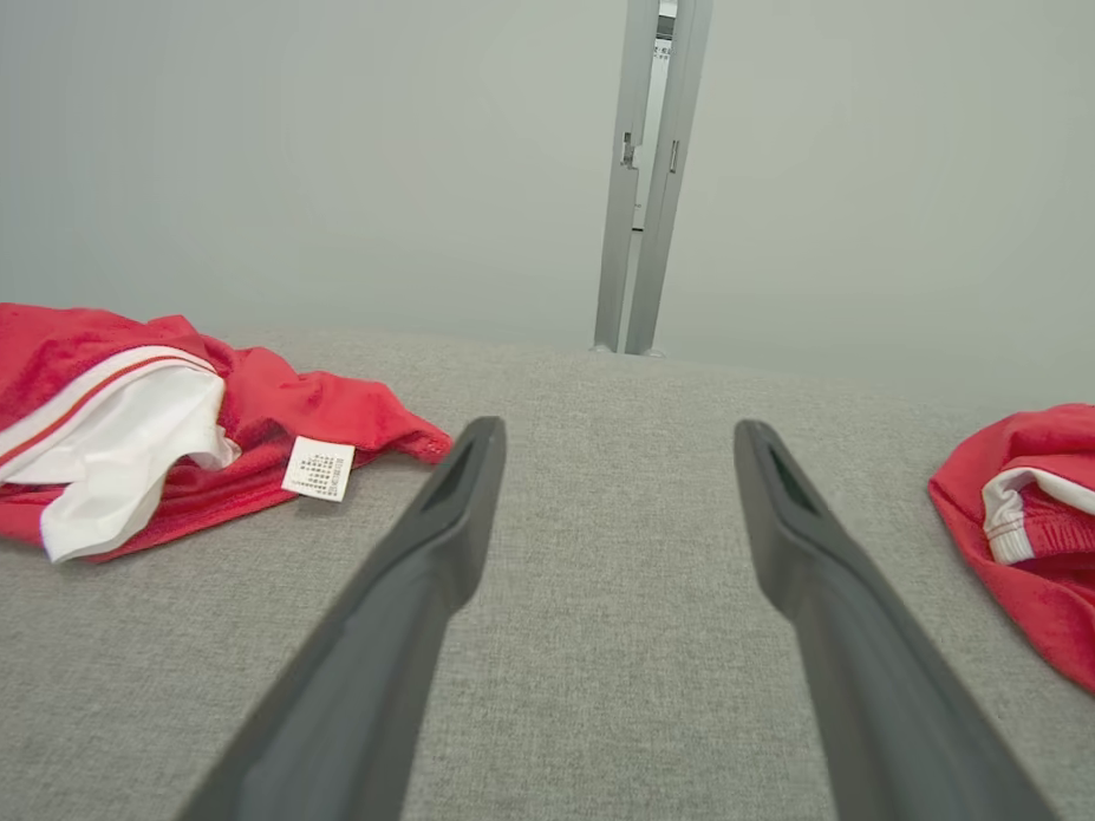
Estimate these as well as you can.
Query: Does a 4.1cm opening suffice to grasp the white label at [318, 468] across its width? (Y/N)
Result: Y
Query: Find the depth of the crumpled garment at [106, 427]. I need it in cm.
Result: 26.6cm
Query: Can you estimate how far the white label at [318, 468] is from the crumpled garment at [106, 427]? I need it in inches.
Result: 4.1in
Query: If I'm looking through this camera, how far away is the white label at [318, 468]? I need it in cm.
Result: 26.5cm
